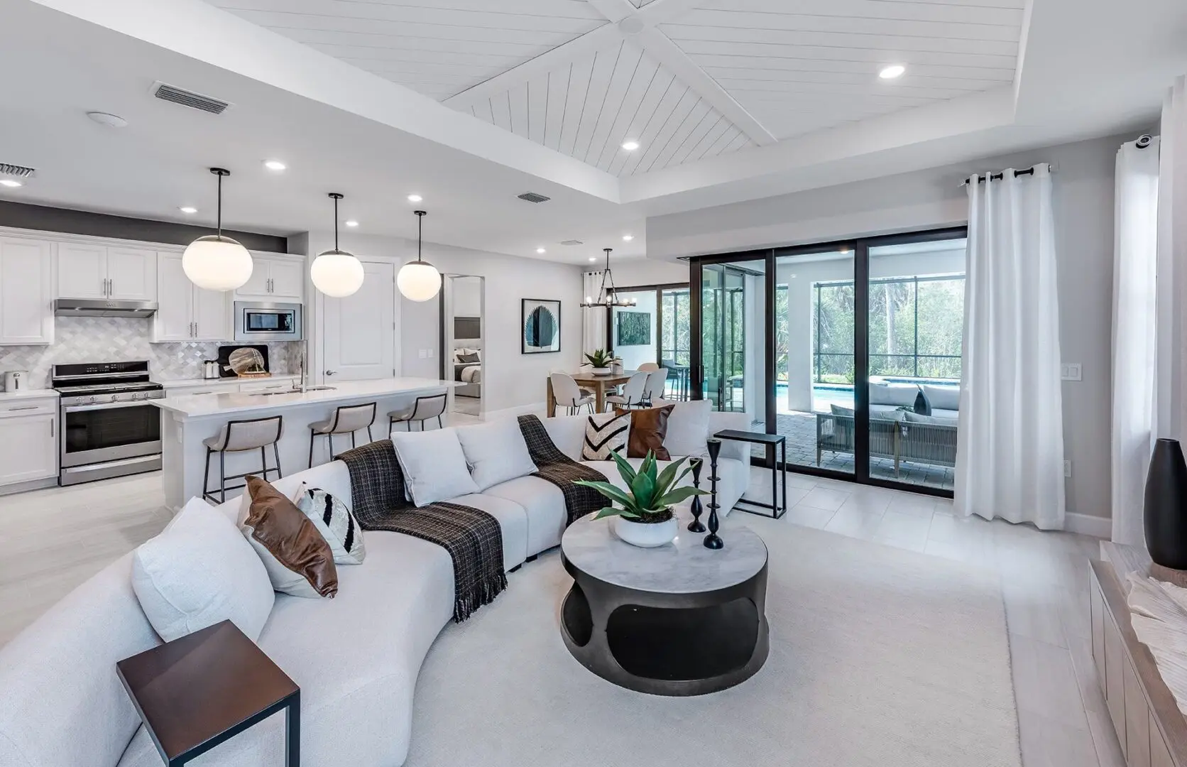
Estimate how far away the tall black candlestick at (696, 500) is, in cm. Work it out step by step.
Opposite edges: (696, 458), (696, 532)
True size: about 37.8 cm
Size in the image = 532 - 458 = 74 px
Focal length: about 550 px
Distance = focal length * true size / size in the image = 550 * 37.8 / 74 = 280.9 cm
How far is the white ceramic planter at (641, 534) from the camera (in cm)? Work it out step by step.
Opposite edges: (614, 531), (678, 531)
True size: about 29.4 cm
Size in the image = 678 - 614 = 64 px
Distance = focal length * true size / size in the image = 550 * 29.4 / 64 = 252.7 cm
